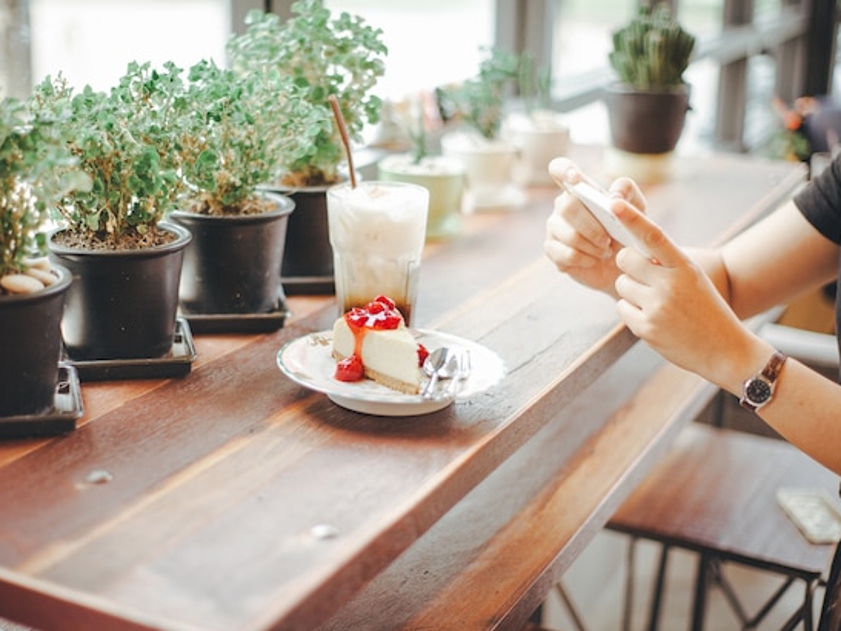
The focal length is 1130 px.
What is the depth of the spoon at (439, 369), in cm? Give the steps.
Edges: (441, 346), (434, 397)
Physical span across the line of sight ≈ 5.6 cm
Span in pixels = √((441 - 434)² + (397 - 346)²) = 51 px
Depth = focal length · physical span / span in pixels = 1130 · 5.6 / 51 = 124.1 cm
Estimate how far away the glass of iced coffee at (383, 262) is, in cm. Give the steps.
Edges: (408, 183), (408, 326)
Physical span across the line of sight ≈ 17.7 cm
Span in pixels = 326 - 183 = 143 px
Depth = focal length · physical span / span in pixels = 1130 · 17.7 / 143 = 139.9 cm
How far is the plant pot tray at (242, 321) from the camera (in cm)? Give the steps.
Edges: (190, 329), (289, 313)
Physical span across the line of sight ≈ 12.6 cm
Span in pixels = √((289 - 190)² + (329 - 313)²) = 100 px
Depth = focal length · physical span / span in pixels = 1130 · 12.6 / 100 = 142.4 cm
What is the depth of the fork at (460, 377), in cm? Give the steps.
Edges: (463, 349), (453, 398)
Physical span across the line of sight ≈ 5.6 cm
Span in pixels = √((463 - 453)² + (398 - 349)²) = 50 px
Depth = focal length · physical span / span in pixels = 1130 · 5.6 / 50 = 126.6 cm
